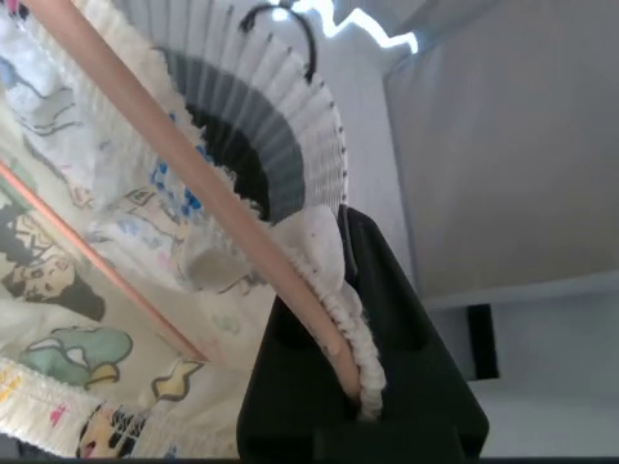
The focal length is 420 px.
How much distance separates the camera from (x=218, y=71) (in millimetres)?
756

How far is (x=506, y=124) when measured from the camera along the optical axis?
42.84 inches

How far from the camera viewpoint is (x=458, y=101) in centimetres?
120.9

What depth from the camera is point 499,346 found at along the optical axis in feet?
3.806

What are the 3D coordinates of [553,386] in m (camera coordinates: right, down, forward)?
(0.602, 0.380, 1.031)

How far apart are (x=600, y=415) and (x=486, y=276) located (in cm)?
39.6

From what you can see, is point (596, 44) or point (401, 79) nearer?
point (596, 44)

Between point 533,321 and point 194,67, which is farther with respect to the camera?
point 533,321

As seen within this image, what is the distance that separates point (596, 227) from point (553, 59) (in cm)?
41.1

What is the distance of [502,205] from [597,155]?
240 millimetres

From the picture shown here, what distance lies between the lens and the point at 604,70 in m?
0.912

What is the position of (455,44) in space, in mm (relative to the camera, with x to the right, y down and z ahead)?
(429, -551, 1226)

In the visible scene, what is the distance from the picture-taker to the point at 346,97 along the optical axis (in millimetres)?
1316

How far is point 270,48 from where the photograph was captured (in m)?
0.680

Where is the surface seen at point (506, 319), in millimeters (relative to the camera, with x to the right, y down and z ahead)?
(534, 237, 1139)

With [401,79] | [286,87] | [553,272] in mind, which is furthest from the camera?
[401,79]

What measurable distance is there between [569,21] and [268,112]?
2.469 feet

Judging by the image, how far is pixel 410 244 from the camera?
131.4 centimetres

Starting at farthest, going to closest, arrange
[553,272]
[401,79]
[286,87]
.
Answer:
[401,79]
[553,272]
[286,87]

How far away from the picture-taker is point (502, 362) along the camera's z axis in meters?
1.153

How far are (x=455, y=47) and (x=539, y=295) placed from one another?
0.740 m

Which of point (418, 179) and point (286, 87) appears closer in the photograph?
point (286, 87)

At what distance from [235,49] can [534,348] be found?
100.3 cm
